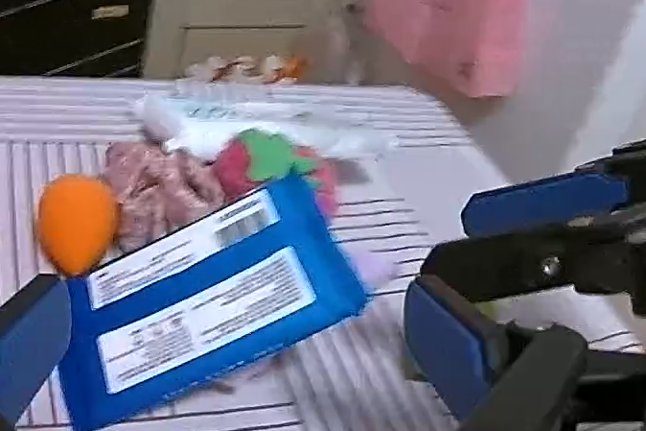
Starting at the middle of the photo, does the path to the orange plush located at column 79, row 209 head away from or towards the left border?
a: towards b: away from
a
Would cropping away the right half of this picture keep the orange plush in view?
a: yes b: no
a
